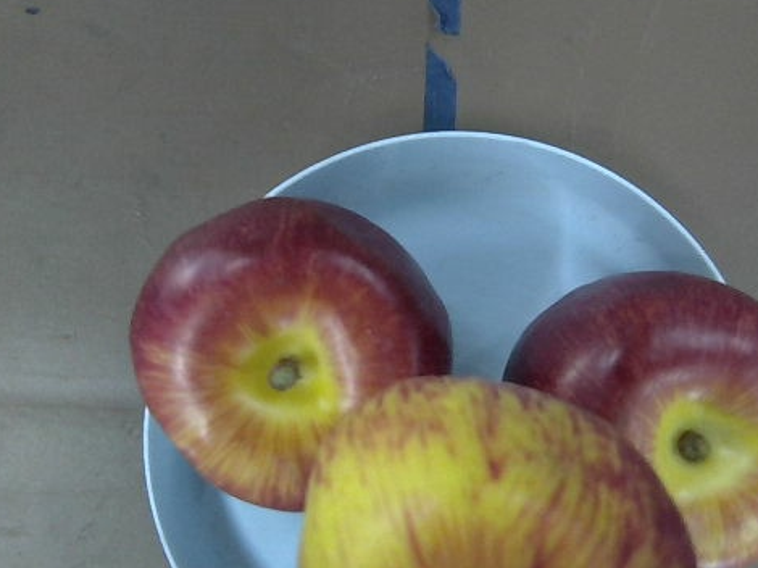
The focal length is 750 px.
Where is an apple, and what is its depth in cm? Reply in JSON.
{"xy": [286, 309], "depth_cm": 16.9}
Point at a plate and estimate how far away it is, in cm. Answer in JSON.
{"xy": [508, 220], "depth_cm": 23.2}
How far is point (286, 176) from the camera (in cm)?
23.7
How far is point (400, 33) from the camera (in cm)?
23.4
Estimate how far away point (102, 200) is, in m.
0.238
